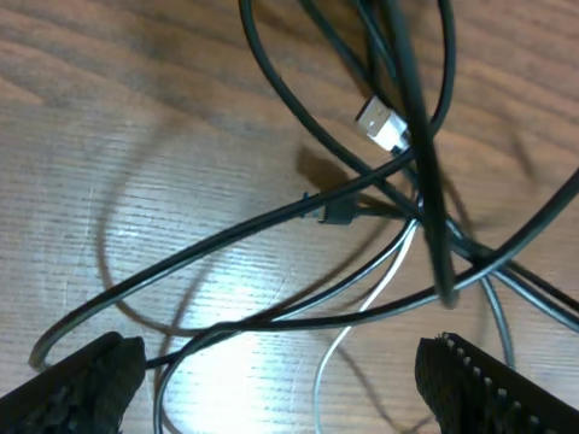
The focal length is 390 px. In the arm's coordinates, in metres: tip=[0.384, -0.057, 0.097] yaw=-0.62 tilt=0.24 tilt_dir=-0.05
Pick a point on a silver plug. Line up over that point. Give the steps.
Silver plug: pixel (379, 123)
Going straight down, the gripper lands at: (236, 217)
Error right in the image ≈ 0.068 m
Error up in the image ≈ 0.045 m
Image right, in the arm's axes = (cos(yaw), sin(yaw)) = (cos(-0.62), sin(-0.62)) = (0.814, -0.581)
Image up, in the arm's axes = (-sin(yaw), cos(yaw)) = (0.581, 0.814)
Move = error right * image right + error up * image up = 0.068 * (0.814, -0.581) + 0.045 * (0.581, 0.814) = (0.081, -0.003) m
Target = tip + move = (0.384, -0.057) + (0.081, -0.003) = (0.465, -0.060) m
Distance to move = sqrt(0.081^2 + (-0.003)^2) = 0.081 m
Lined up before the move (within 0.02 m)? 0.081 >= 0.02, so no
